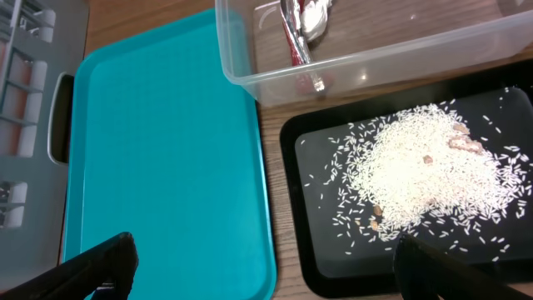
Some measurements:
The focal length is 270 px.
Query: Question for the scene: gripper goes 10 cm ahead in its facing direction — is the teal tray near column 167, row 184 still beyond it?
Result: Yes
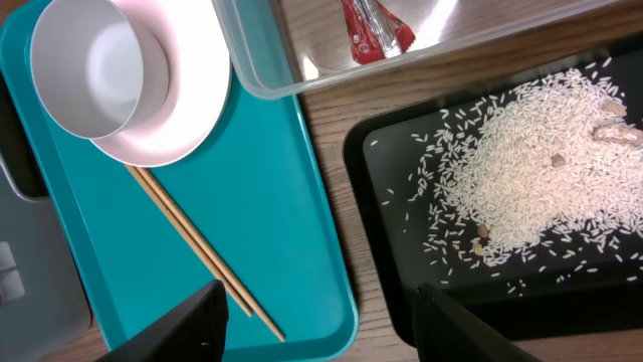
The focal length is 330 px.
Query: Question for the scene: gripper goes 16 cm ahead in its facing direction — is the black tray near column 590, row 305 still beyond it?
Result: No
